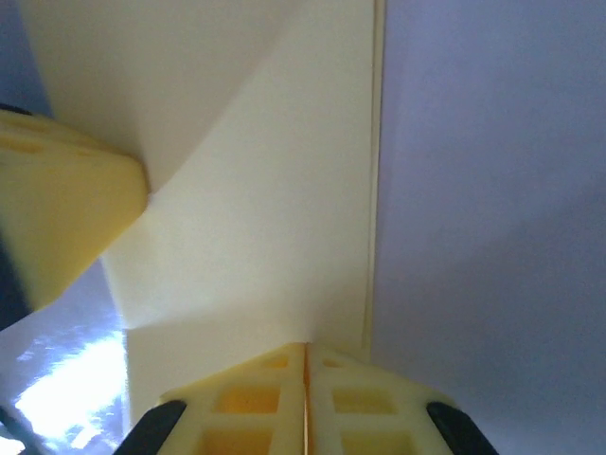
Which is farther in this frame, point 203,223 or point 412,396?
point 203,223

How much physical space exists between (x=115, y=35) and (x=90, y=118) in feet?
0.091

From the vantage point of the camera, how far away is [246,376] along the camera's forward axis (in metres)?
0.072

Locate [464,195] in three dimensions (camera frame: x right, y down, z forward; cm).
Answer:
(2.8, -0.6, 6.4)

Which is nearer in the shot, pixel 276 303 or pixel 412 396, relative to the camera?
pixel 412 396

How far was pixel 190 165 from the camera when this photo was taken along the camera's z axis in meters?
0.093

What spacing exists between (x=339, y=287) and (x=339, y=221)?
1.7 centimetres

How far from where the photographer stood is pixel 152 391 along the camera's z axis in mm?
162

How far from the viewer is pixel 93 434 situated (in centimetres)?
23.5

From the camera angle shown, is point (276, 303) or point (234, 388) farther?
point (276, 303)

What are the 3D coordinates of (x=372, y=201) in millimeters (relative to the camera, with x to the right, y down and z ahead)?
(14, -5, 73)

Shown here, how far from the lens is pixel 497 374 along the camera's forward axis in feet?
0.249

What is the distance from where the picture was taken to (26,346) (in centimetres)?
22.6

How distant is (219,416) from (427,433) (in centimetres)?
3.2

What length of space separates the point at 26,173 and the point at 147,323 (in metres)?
0.080

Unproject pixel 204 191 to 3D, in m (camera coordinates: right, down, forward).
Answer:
(-0.025, -0.009, 0.095)

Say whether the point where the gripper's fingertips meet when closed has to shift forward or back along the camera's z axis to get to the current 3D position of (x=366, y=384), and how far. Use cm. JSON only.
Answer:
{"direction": "back", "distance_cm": 2.3}

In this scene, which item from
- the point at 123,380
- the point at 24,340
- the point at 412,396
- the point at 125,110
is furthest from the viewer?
the point at 24,340

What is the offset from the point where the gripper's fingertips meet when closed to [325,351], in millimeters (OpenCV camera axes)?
(4, -6, -9)

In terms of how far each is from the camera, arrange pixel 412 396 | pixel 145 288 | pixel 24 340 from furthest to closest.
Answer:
pixel 24 340 → pixel 145 288 → pixel 412 396

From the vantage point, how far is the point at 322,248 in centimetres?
8.4

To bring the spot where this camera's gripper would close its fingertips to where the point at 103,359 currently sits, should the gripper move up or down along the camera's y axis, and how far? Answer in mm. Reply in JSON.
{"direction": "down", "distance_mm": 29}

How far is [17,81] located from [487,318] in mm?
146

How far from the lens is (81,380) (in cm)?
20.2

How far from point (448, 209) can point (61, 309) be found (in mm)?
182

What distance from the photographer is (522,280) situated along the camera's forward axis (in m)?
0.066

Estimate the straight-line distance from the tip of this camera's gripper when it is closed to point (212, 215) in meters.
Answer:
0.044
